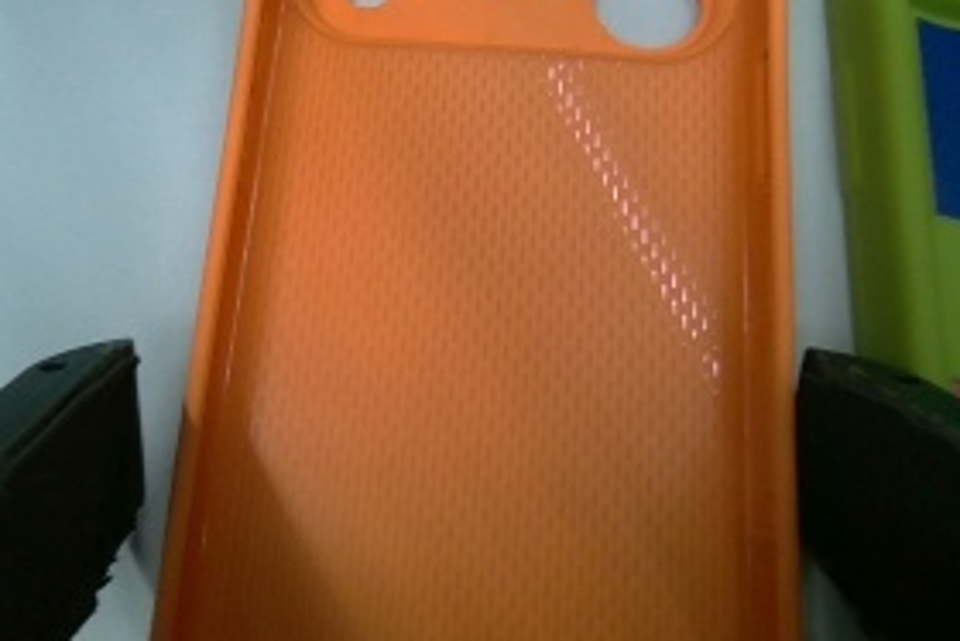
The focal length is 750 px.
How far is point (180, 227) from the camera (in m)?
0.111
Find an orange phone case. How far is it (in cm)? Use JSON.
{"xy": [485, 354], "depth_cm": 8.9}
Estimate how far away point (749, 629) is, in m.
0.080
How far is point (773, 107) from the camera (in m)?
0.104
